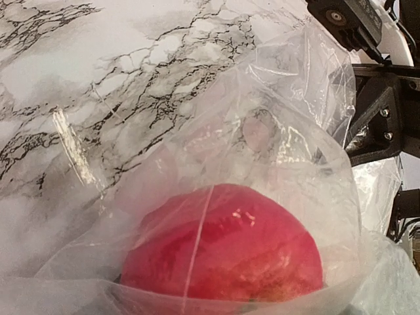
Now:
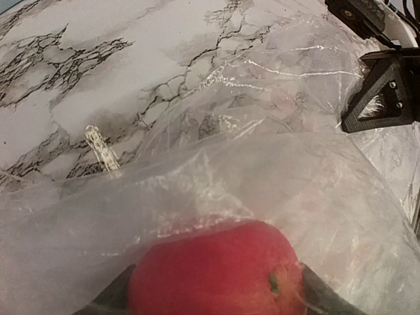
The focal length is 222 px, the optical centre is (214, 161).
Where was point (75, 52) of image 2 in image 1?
[39, 12]
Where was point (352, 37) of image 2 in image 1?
[332, 43]
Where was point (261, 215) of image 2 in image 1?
hidden
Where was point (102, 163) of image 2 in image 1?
[45, 134]
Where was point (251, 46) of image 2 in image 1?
[227, 30]
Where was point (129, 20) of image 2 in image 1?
out of view
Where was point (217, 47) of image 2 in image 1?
[191, 26]
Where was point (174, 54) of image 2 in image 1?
[143, 26]
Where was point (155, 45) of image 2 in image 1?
[125, 15]
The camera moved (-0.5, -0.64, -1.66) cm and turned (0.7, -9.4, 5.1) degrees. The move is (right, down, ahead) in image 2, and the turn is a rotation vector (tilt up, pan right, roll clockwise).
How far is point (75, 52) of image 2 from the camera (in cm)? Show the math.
In image 1: (39, 12)
Lens distortion: too large to triangulate
Depth by eye ~ 12.1 cm
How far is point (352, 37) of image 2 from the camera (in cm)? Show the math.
In image 1: (332, 43)
Lens distortion: too large to triangulate
Depth by eye ~ 30.8 cm
